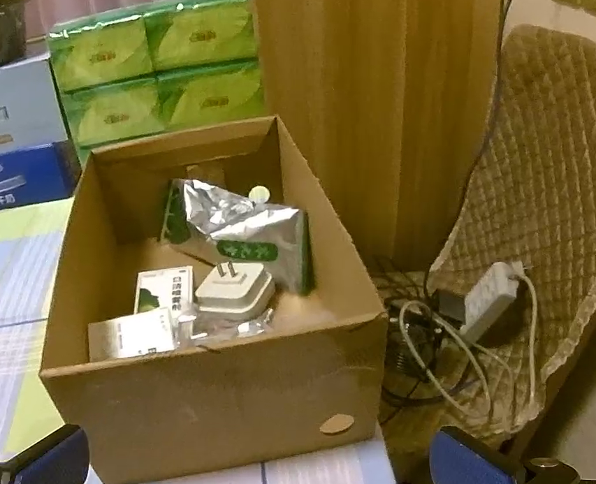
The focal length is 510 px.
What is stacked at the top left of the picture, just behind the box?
Those are green plastic-wrapped packs, which look like tissues.

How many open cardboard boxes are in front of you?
Just one.

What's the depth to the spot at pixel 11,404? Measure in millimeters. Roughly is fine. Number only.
411

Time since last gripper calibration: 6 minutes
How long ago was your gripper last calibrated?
My gripper was last calibrated 6 minutes ago.

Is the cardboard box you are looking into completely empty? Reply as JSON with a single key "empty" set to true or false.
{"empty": false}

